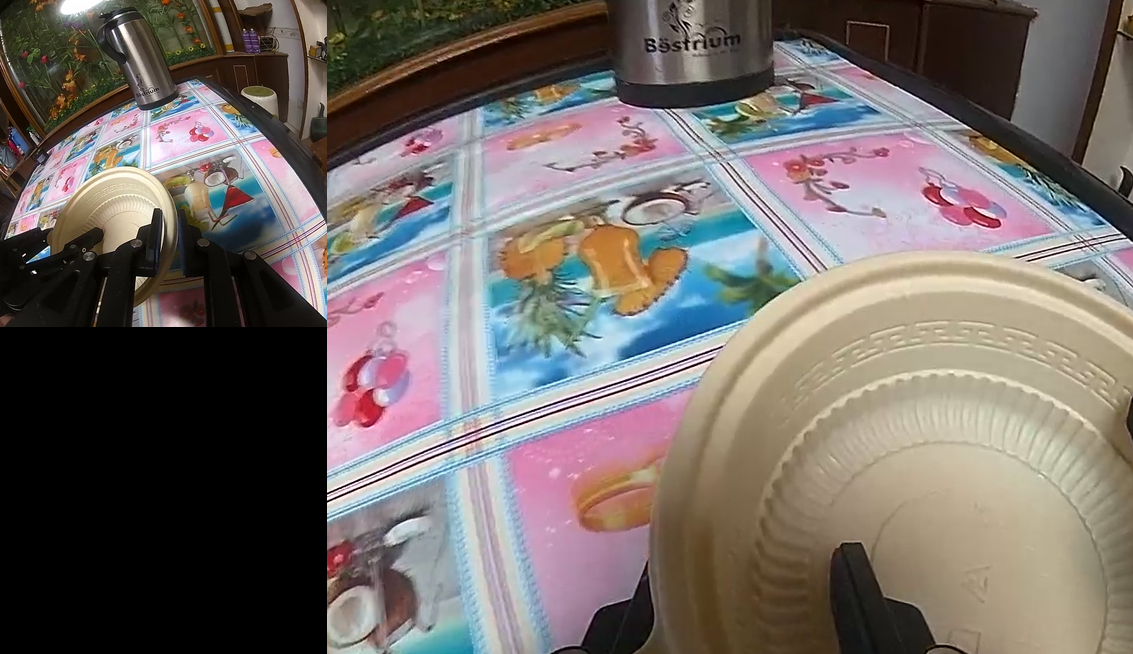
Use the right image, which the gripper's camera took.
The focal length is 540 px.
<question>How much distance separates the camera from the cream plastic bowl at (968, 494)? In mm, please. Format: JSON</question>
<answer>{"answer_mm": 133}</answer>
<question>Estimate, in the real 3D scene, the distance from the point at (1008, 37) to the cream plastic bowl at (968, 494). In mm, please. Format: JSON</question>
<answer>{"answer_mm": 1534}</answer>
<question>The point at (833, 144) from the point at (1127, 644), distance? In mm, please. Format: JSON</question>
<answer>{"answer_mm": 297}</answer>
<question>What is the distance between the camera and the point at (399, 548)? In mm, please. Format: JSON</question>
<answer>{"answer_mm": 137}</answer>
